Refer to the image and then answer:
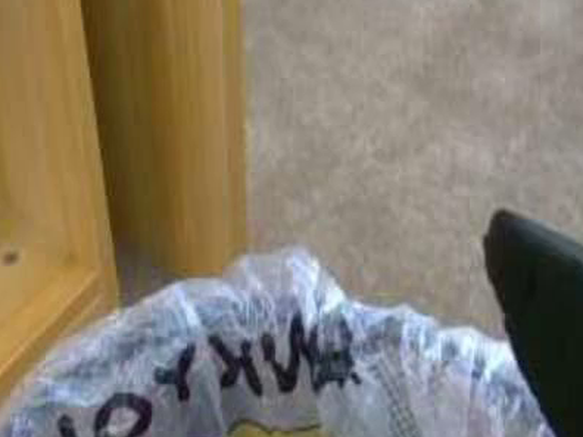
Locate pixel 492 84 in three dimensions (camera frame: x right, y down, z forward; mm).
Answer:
(236, -121, 935)

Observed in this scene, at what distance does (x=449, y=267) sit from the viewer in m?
0.744

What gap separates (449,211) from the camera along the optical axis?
794 mm

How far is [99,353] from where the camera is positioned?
26.3 centimetres

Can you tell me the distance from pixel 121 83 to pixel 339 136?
0.327m

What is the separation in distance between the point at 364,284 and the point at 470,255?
0.354 feet

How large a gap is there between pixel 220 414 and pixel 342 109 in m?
0.649

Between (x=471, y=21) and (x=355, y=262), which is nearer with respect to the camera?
(x=355, y=262)

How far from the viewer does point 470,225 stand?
0.781 metres

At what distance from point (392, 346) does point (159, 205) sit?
1.378 feet

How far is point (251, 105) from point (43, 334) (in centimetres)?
46.9

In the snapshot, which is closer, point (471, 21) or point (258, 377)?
point (258, 377)

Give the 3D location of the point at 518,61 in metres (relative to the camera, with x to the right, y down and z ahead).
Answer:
(0.275, -0.146, 0.966)

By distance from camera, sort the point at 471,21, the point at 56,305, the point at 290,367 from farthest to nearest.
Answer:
the point at 471,21 > the point at 56,305 > the point at 290,367

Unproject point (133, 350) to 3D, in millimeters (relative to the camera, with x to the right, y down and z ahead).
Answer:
(-59, 38, 267)

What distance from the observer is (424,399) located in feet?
0.930

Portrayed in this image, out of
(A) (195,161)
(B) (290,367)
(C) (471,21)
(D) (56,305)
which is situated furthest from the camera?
(C) (471,21)

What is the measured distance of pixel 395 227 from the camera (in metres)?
0.783

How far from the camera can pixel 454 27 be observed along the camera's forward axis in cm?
102.7

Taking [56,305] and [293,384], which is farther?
[56,305]

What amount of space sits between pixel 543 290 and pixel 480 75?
0.859 meters

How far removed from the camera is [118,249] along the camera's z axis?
721 mm

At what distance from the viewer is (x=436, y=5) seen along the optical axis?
1065 millimetres
